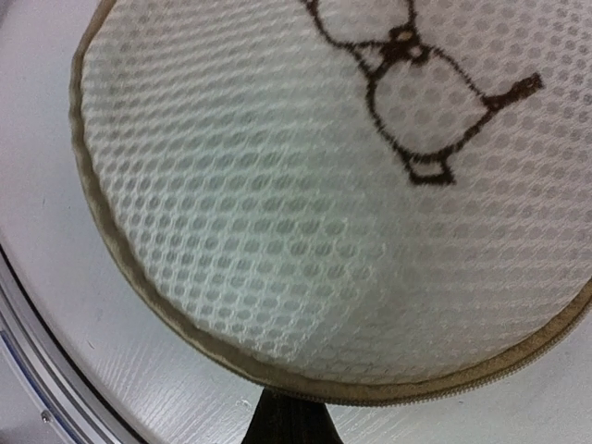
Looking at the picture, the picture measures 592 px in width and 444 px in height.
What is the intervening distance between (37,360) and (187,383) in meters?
0.143

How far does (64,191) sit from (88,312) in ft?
0.231

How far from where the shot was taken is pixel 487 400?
3.63 inches

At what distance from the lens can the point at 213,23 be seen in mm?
64

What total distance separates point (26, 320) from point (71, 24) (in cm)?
20.6

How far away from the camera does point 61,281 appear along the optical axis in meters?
0.158

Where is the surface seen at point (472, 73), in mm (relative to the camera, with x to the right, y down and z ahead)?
(34, -28, 49)

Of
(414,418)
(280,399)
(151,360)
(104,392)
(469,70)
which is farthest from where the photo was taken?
(104,392)

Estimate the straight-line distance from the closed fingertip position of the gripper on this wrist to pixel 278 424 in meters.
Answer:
0.030

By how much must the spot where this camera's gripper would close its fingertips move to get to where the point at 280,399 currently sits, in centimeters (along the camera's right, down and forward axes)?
(-0.3, -0.5, -1.9)

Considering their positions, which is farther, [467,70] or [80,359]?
[80,359]

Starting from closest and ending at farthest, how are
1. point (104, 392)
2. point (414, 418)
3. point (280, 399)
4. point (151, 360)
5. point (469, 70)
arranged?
point (469, 70)
point (280, 399)
point (414, 418)
point (151, 360)
point (104, 392)

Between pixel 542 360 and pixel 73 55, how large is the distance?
0.898ft

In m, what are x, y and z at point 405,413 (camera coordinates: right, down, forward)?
(0.045, 0.074, 0.103)

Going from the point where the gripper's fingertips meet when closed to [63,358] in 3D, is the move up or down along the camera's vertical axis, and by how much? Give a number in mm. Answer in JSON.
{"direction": "down", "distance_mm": 41}

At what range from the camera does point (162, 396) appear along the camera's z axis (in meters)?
0.141

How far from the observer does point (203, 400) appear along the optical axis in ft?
0.432

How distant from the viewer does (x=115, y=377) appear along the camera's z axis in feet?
0.499

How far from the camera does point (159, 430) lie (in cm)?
14.7

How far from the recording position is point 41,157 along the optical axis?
15.5 cm

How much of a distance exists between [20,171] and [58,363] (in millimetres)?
135

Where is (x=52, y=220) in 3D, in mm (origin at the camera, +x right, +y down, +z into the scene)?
(-143, -1, 155)

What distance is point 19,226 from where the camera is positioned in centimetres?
17.2

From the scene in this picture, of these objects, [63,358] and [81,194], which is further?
[63,358]

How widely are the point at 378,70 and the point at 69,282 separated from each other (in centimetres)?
18.9

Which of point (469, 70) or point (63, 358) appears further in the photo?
point (63, 358)

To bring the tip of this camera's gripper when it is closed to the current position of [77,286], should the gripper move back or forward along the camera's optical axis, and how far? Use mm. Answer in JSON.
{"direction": "forward", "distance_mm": 59}
